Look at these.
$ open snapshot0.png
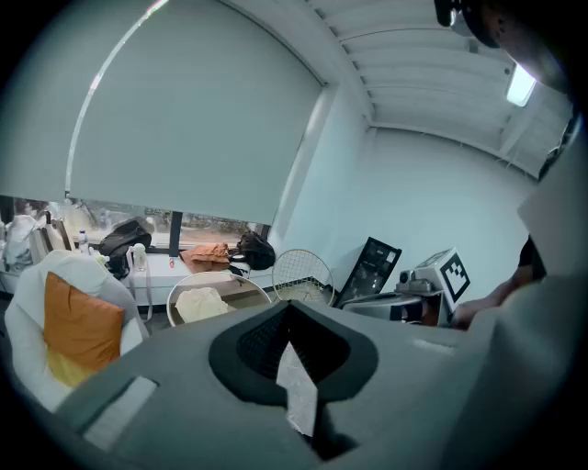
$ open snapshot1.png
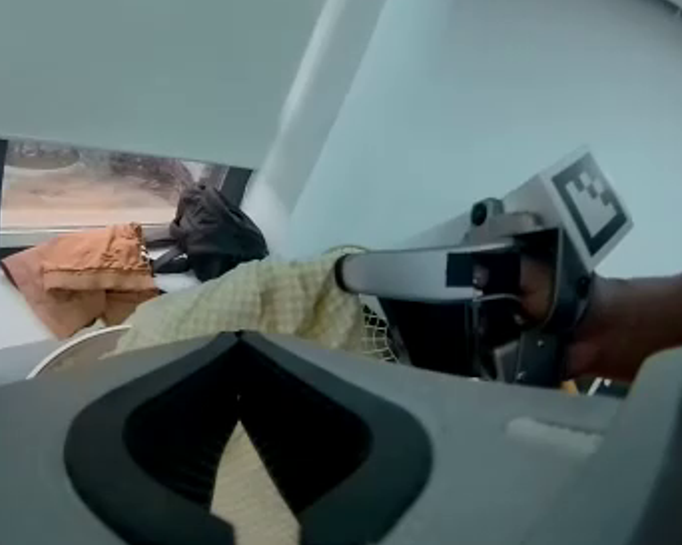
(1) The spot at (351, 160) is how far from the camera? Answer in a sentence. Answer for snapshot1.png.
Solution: Measured from the camera, the spot at (351, 160) is 134 cm away.
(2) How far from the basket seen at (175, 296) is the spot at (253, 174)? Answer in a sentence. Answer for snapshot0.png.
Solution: The estimated distance from the basket seen at (175, 296) to the spot at (253, 174) is 106 cm.
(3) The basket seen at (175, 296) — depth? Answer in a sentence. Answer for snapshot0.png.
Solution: The distance from the camera to the basket seen at (175, 296) is 59 cm.
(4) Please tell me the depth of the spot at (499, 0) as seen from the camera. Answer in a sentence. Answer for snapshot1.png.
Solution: The spot at (499, 0) has a depth from the camera of 146 cm.
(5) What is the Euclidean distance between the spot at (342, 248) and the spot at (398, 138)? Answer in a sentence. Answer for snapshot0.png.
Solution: The 3D distance between the spot at (342, 248) and the spot at (398, 138) comes to 196 cm.
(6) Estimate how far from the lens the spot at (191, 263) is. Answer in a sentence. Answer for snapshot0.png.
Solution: Relative to the camera, the spot at (191, 263) sits at a depth of 93 cm.
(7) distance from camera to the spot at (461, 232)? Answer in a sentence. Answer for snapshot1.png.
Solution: The spot at (461, 232) sits 197 cm from the camera.
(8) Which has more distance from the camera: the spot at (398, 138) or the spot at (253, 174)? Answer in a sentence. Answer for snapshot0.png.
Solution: Between the spot at (398, 138) and the spot at (253, 174), the one that lies farther from the camera is the spot at (398, 138).
